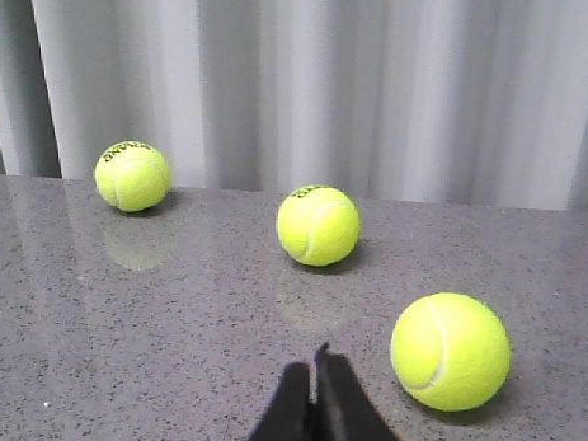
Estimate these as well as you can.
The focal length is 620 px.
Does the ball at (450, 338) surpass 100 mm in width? Nope
